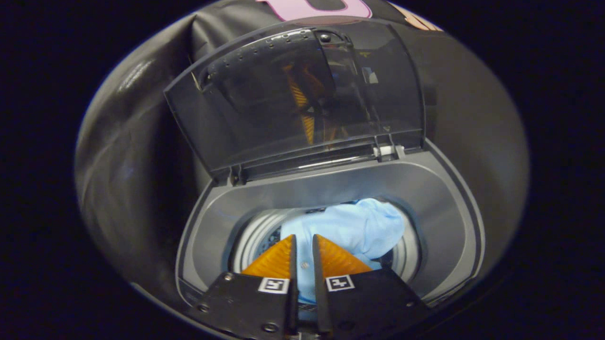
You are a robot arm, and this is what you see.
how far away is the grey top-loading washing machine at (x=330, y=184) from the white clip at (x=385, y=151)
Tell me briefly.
~8.0 cm
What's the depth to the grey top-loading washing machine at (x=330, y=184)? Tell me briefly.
Its depth is about 18.3 cm.
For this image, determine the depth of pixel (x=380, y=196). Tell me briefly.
I'd estimate 18.4 cm.
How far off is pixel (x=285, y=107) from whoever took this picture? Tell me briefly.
It's about 16.8 cm away.
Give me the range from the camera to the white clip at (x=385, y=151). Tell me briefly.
Close to 16.5 cm.
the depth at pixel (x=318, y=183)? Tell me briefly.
Approximately 18.4 cm.
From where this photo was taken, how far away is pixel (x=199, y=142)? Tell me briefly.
Close to 20.6 cm.
